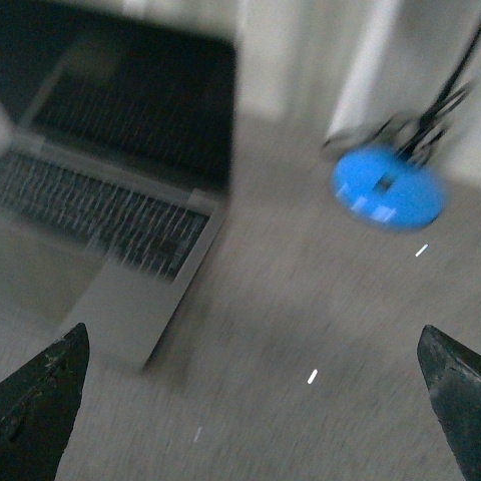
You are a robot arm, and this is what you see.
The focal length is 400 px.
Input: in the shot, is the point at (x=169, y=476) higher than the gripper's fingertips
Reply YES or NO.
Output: NO
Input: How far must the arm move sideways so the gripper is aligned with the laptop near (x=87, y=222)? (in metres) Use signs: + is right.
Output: -0.143
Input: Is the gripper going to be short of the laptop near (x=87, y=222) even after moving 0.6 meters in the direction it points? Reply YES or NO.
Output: NO
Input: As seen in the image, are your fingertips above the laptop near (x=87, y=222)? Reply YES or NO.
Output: NO
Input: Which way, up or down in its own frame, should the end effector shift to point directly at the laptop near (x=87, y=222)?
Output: down
